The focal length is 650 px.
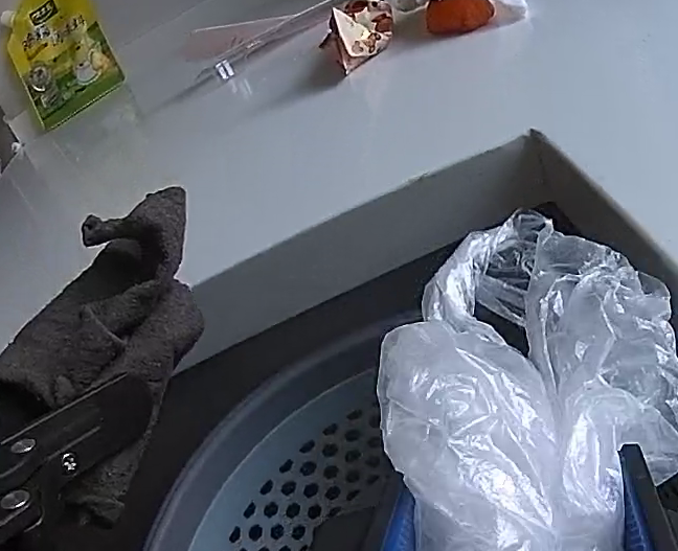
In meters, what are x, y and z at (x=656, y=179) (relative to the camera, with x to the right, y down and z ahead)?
(0.104, -0.034, 0.194)

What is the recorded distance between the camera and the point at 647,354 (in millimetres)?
140

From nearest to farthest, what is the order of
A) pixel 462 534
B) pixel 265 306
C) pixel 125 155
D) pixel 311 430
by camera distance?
pixel 462 534, pixel 265 306, pixel 311 430, pixel 125 155

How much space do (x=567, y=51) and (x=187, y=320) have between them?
0.23 meters

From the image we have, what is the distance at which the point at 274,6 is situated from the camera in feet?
2.31

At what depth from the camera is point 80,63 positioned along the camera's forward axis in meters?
0.73

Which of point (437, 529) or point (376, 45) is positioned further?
point (376, 45)

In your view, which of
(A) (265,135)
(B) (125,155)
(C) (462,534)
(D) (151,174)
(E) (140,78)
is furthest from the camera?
(E) (140,78)

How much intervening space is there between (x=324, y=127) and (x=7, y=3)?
2.054ft

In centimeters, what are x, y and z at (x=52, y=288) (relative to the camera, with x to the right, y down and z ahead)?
(-16.9, 0.5, 34.9)

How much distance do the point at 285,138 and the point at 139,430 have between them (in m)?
0.21

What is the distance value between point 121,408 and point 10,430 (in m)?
0.04

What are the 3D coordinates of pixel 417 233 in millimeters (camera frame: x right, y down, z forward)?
(33, -18, 272)

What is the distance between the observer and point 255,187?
1.037ft

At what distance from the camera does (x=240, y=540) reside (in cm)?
29.9

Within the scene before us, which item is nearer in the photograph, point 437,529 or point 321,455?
point 437,529

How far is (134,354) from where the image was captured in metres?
0.18

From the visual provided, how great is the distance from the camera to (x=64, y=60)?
2.384ft

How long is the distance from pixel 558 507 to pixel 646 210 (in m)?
0.12

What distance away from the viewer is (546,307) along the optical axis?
154 mm

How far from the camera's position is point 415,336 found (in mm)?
142

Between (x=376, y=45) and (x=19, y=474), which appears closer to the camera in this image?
(x=19, y=474)

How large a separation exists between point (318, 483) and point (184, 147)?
23.4 centimetres
